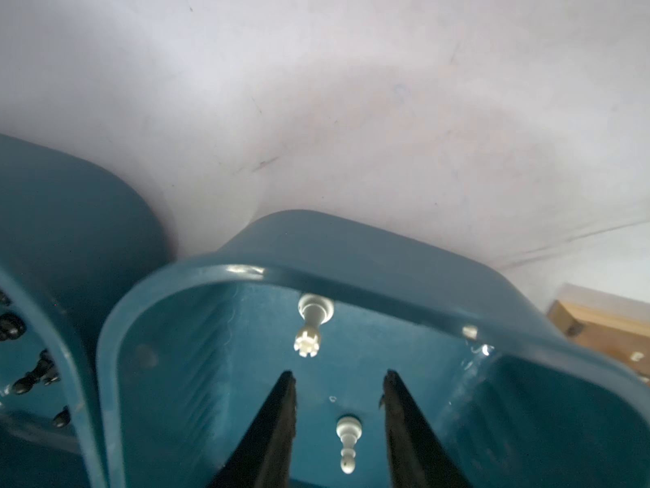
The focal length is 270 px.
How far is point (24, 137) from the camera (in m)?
0.121
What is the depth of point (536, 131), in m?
0.102
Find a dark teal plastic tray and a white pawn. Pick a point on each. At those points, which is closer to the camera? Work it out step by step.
Dark teal plastic tray: pixel (540, 414), depth: about 11.0 cm
White pawn: pixel (348, 428), depth: about 16.8 cm
Depths: 11.0 < 16.8
Closer to the camera: dark teal plastic tray
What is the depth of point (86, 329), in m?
0.080
